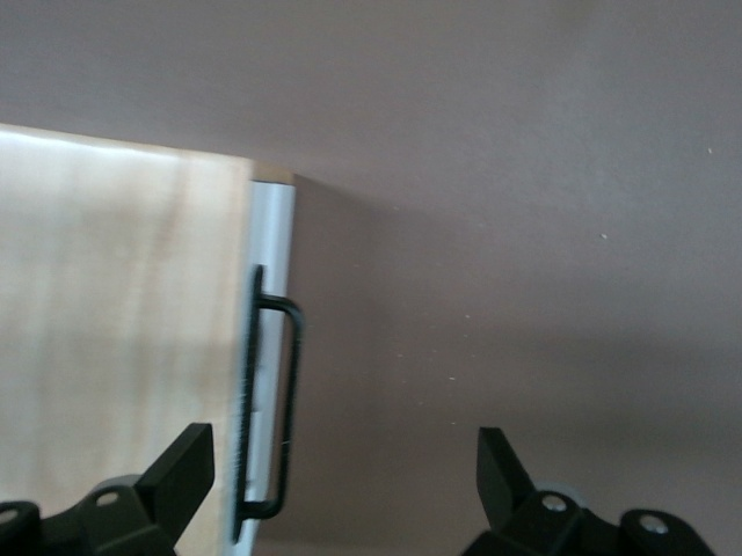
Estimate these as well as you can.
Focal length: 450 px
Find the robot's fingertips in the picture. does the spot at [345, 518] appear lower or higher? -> lower
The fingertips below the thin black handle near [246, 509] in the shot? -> no
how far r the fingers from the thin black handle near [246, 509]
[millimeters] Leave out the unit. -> 176
